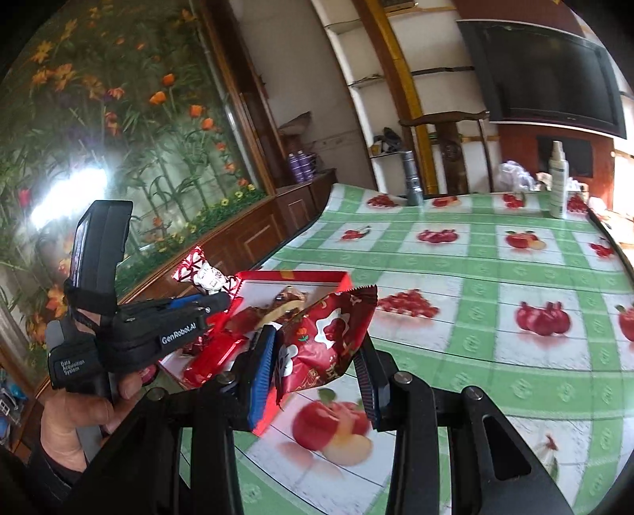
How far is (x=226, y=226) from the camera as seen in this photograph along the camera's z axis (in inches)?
48.09

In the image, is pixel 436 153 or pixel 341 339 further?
pixel 436 153

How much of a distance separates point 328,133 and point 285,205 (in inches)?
26.82

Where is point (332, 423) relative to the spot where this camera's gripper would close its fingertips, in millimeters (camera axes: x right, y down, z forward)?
(17, 114, 72)

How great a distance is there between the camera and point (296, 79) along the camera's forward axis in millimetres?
1467

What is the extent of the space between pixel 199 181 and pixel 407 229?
114.1cm

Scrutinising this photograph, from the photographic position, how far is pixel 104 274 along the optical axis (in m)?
0.10

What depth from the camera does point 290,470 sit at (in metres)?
0.17

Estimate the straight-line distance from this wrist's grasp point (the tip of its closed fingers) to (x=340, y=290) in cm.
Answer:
20.9

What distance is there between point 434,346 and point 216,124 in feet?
4.97

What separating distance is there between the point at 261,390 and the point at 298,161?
65.16 inches

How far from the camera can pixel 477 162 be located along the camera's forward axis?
1186 millimetres

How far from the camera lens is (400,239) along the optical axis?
47.2 cm

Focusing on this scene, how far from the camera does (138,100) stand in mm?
753

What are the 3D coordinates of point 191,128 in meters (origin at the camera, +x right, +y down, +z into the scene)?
(-0.675, -0.769, 1.068)

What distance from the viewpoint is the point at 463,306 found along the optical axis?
268 millimetres

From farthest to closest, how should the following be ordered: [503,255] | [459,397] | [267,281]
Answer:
[267,281] → [503,255] → [459,397]

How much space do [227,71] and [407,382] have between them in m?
1.72

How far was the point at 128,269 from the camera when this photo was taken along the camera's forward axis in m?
0.86

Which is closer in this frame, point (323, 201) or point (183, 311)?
point (183, 311)

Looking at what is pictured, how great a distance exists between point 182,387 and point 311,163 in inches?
64.63

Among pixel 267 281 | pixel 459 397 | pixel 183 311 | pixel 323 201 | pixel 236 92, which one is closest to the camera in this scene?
pixel 459 397

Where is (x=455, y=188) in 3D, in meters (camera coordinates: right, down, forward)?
(0.668, -0.375, 0.974)

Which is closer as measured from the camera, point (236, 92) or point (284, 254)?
point (284, 254)

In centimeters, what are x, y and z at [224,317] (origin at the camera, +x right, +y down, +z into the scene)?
(-15.3, 8.4, 39.2)

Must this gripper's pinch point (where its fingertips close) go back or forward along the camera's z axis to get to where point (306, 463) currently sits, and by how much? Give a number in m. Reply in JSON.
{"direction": "forward", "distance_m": 0.041}

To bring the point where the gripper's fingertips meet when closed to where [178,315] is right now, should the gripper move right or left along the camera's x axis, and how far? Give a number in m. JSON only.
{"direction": "left", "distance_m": 0.087}
